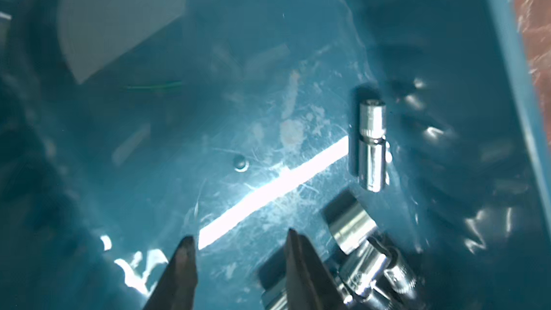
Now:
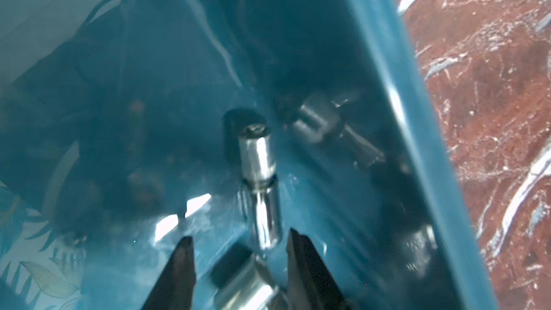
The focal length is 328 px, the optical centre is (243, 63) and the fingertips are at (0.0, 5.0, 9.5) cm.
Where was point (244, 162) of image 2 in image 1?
[363, 123]
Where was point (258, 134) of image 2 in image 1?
[375, 105]
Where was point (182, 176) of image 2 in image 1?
[315, 130]
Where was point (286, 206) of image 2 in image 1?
[389, 165]
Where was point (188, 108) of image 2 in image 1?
[327, 81]
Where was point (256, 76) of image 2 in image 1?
[382, 65]
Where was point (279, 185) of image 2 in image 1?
[386, 146]
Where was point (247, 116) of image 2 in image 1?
[366, 93]
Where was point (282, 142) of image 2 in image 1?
[393, 114]
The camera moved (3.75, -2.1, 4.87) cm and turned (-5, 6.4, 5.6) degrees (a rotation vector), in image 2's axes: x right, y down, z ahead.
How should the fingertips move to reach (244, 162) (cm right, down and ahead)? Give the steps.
Match in image 1: (363, 123)
Lens distortion: small
Corrected for the turn = (363, 123) rotated by (5, -6.4, -5.6) degrees = (326, 83)
Shift in x = 326 - 244 = 82 px
Pixels from centre = 326 - 243 = 83 px
Depth = (focal length * move right - pixels from centre * move ahead) / shift = (328 * 3.75 - 83 * 4.87) / 82 = (1230 - 404.21) / 82 = 825.79 / 82 = 10.1 cm
Right of the camera: about 0.0 cm
Down from the camera: about 2.8 cm
Offset = (right, down, depth) - fingertips = (0.0, 2.8, 10.1) - (0.0, 5.0, 9.5) = (0.0, -2.2, 0.6) cm
If I closed now, would that point be between the fingertips? no
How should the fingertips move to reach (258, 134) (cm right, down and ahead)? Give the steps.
Match in image 1: (375, 105)
Lens distortion: small
Corrected for the turn = (375, 105) rotated by (5, -6.4, -5.6) degrees = (335, 64)
Shift in x = 335 - 258 = 77 px
Pixels from centre = 335 - 243 = 92 px
Depth = (focal length * move right - pixels from centre * move ahead) / shift = (328 * 3.75 - 92 * 4.87) / 77 = (1230 - 448.04) / 77 = 781.96 / 77 = 10.2 cm
Right of the camera = (x - centre x) * depth / focal length = (258 - 243) * 10.2 / 328 = 0.5 cm
Down from the camera = (y - centre y) * depth / focal length = (134 - 63) * 10.2 / 328 = 2.2 cm
Offset = (right, down, depth) - fingertips = (0.5, 2.2, 10.2) - (0.0, 5.0, 9.5) = (0.5, -2.8, 0.7) cm
If I closed now, would that point be between the fingertips? no
